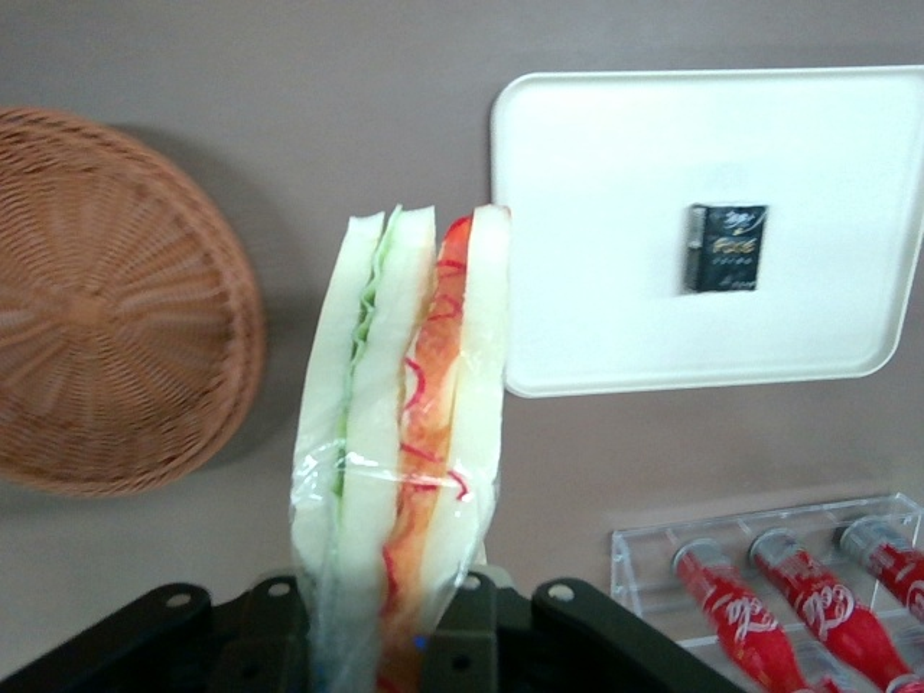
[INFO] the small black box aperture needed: 5.6 cm
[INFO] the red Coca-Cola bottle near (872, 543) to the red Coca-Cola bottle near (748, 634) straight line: 19.2 cm
